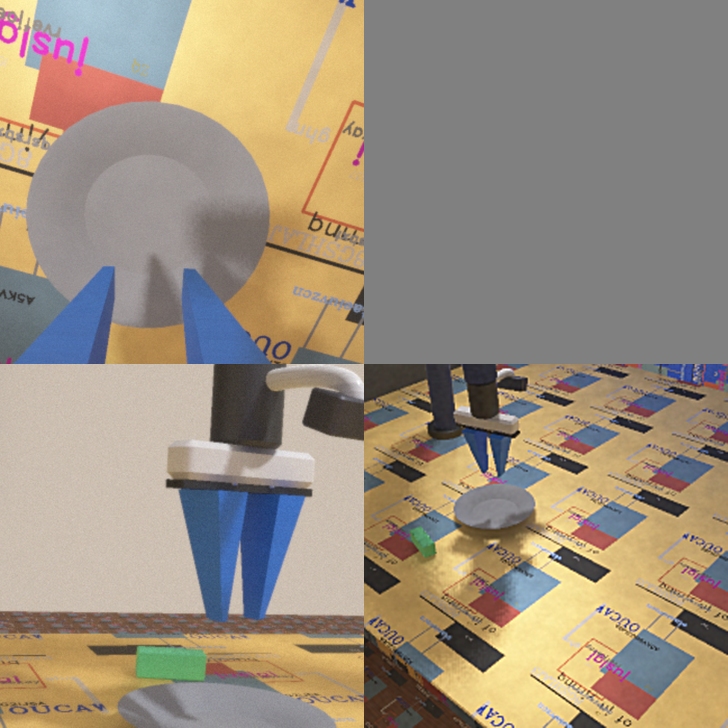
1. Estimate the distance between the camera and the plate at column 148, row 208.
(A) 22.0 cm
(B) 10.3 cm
A
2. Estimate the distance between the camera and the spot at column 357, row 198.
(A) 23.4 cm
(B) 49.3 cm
A
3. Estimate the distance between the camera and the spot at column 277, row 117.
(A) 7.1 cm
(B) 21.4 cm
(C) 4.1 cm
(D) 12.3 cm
B
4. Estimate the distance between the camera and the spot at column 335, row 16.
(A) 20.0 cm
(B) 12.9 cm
A
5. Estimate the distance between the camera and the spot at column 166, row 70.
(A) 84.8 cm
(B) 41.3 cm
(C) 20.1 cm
C
